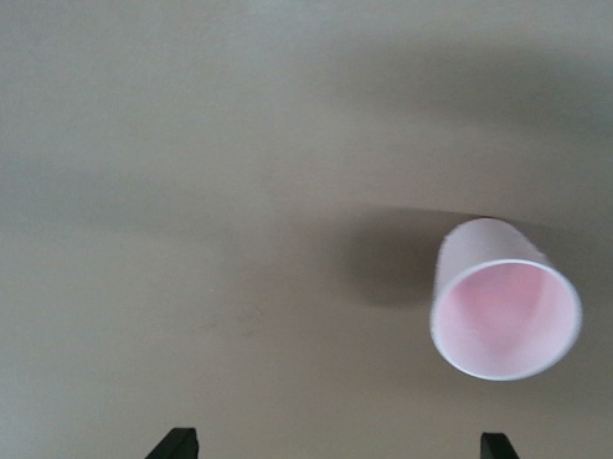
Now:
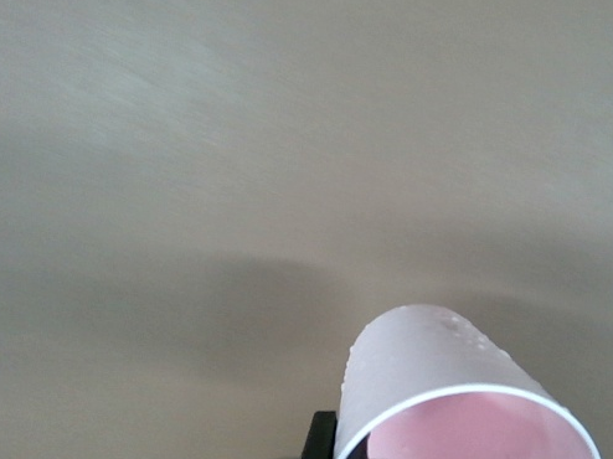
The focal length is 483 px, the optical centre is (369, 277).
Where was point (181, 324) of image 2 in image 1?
out of view
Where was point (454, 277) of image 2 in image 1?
out of view
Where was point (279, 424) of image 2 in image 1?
out of view
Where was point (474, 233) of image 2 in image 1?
out of view
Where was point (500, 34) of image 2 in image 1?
out of view
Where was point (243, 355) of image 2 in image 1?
out of view
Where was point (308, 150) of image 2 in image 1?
out of view
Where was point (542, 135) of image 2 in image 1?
out of view
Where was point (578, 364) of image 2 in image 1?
out of view
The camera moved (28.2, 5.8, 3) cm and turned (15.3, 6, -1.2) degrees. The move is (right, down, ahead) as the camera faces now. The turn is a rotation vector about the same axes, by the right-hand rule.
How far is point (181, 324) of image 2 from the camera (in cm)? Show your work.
Same point in image 1: out of view, so can't triangulate
Depth ≈ 30.3 cm
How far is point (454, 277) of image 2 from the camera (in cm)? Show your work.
Same point in image 1: out of view, so can't triangulate
Depth ≈ 30.3 cm
